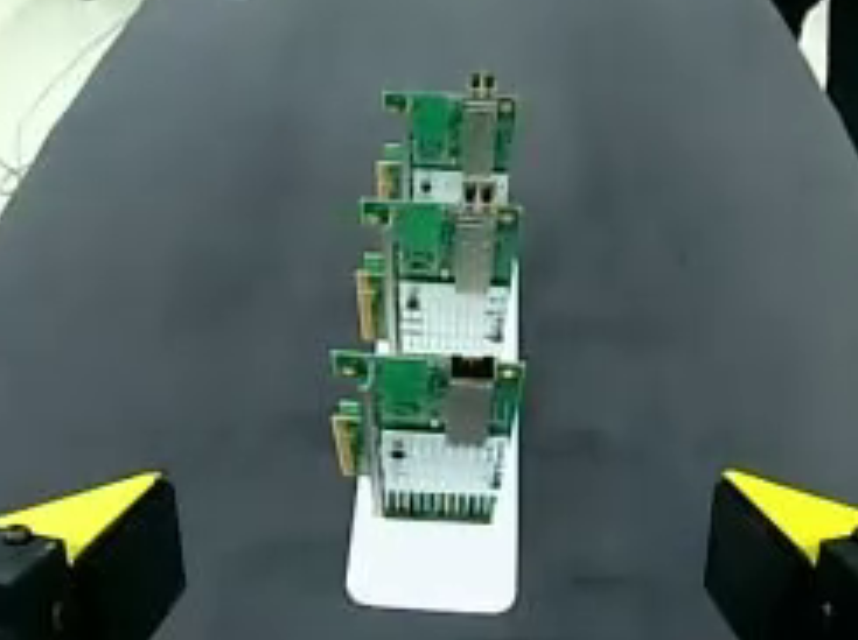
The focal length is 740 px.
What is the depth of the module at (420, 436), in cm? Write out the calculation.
Real size ≈ 6.5 cm
Edges: (333, 432), (508, 441)
Size in the image = √((508 − 333)² + (441 − 432)²) = 175 px
Distance from the camera = focal length × real size / size in the image = 740 × 6.5 / 175 = 27.5 cm
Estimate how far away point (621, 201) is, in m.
0.511
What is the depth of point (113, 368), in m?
0.398
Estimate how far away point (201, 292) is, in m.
0.442
